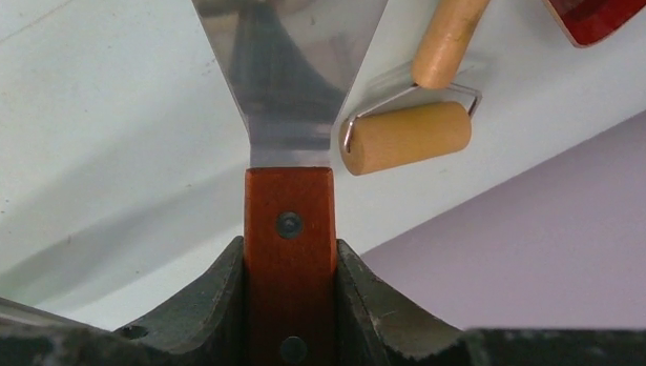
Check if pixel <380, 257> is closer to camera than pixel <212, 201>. no
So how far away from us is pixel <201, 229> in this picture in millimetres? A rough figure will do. about 369 millimetres
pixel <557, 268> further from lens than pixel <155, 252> yes
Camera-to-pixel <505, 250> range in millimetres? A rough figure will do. about 565 millimetres
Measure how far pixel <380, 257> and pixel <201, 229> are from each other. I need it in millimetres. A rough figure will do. about 289 millimetres
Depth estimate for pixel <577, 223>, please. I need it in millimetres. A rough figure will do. about 562 millimetres
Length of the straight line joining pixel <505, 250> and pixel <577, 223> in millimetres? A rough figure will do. about 90 millimetres
